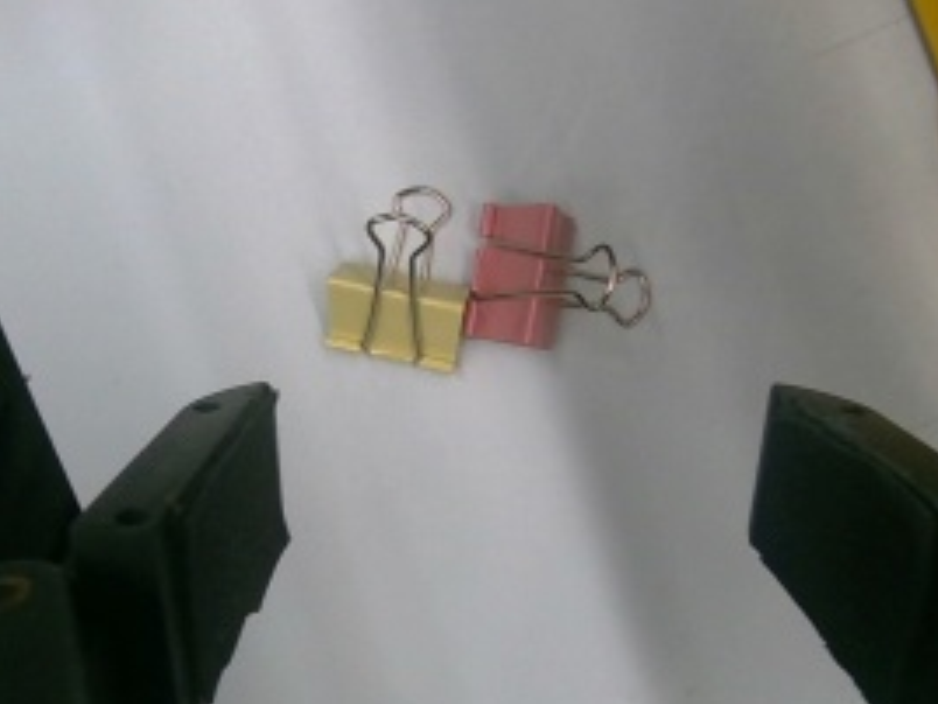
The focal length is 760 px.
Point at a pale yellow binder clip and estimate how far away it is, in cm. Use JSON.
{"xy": [393, 309], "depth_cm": 22.9}
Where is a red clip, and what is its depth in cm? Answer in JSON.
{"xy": [526, 232], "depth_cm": 22.6}
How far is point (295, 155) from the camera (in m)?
0.243
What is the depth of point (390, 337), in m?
0.236
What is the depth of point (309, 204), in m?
0.244
